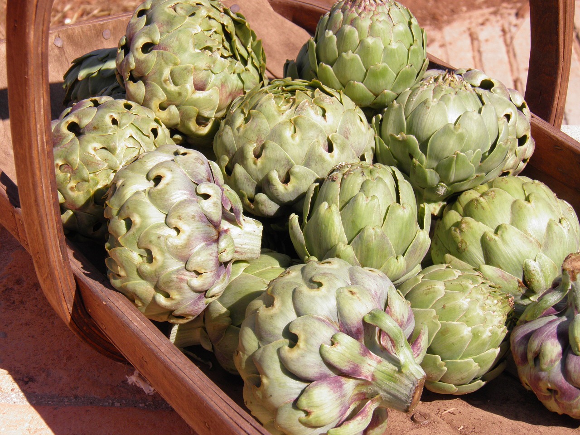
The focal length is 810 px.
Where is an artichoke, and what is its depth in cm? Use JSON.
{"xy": [174, 234], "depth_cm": 44.8}
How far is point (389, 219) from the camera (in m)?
0.469
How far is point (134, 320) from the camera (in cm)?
45.9
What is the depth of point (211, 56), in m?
0.560
